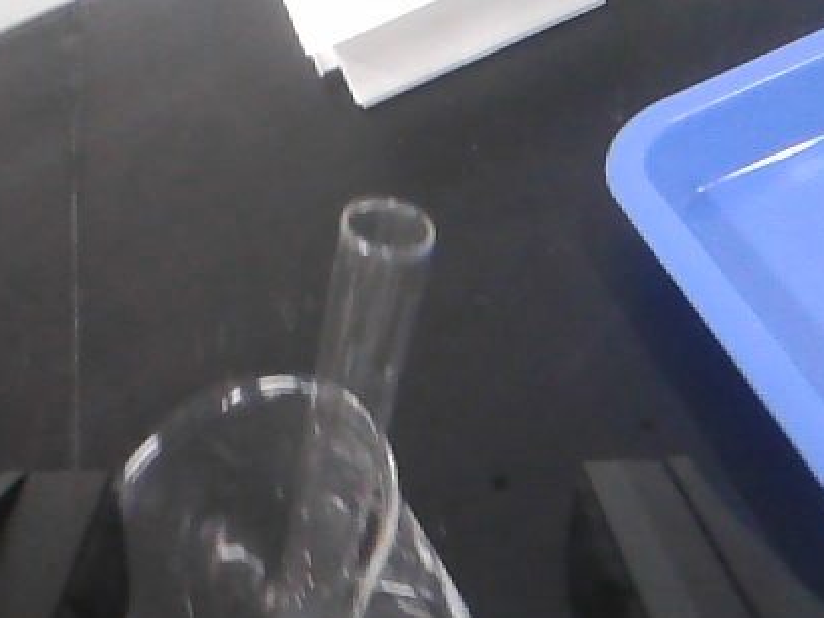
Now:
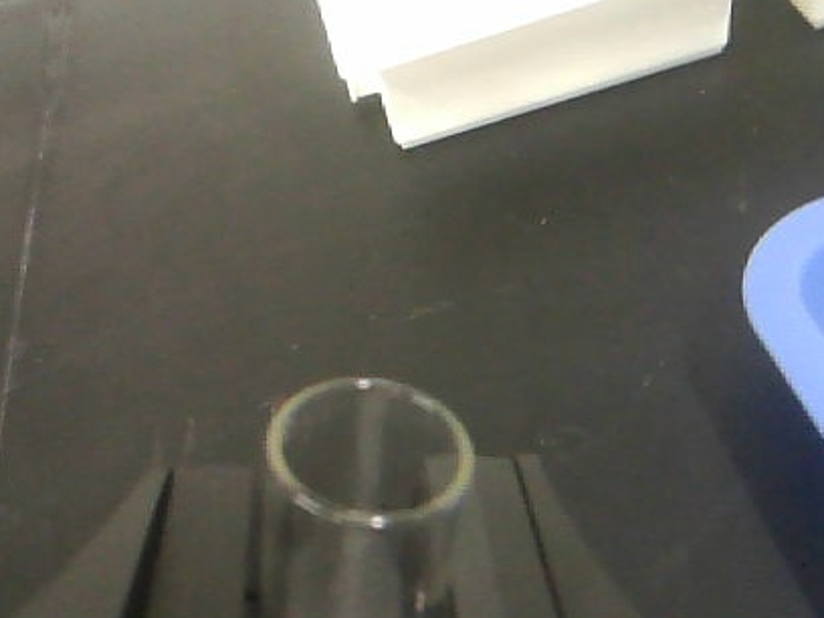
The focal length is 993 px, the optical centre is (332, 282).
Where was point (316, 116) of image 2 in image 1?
[292, 91]
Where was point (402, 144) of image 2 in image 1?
[363, 104]
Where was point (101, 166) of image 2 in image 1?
[125, 152]
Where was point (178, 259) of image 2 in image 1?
[196, 214]
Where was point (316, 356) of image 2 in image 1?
[310, 268]
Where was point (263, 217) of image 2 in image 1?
[259, 173]
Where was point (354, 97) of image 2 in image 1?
[321, 73]
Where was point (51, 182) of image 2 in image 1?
[85, 170]
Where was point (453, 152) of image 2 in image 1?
[403, 106]
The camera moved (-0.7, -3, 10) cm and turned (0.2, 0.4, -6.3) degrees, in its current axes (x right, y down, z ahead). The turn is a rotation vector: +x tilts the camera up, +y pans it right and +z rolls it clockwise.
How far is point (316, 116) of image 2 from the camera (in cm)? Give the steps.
Same point in image 1: (292, 91)
Lens distortion: small
Without the rotation = (292, 91) rotated by (-0.2, -0.4, 6.3) degrees = (306, 91)
Parallax in y = 91 − 116 = -25 px
Pixels from centre = 91 − 282 = -191 px
Depth = (focal length × move down − pixels from centre × move ahead) ÷ parallax = (993 × (-3) − (-191) × 10) ÷ (-25) = (-2979 − (-1910)) ÷ (-25) = -1069 ÷ (-25) = 42.8 cm
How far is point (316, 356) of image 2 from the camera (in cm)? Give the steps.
Same point in image 1: (310, 268)
Lens distortion: small
Without the rotation = (310, 268) rotated by (-0.2, -0.4, 6.3) degrees = (305, 269)
Parallax in y = 269 − 356 = -87 px
Pixels from centre = 269 − 282 = -13 px
Depth = (focal length × move down − pixels from centre × move ahead) ÷ parallax = (993 × (-3) − (-13) × 10) ÷ (-87) = (-2979 − (-130)) ÷ (-87) = -2849 ÷ (-87) = 32.7 cm
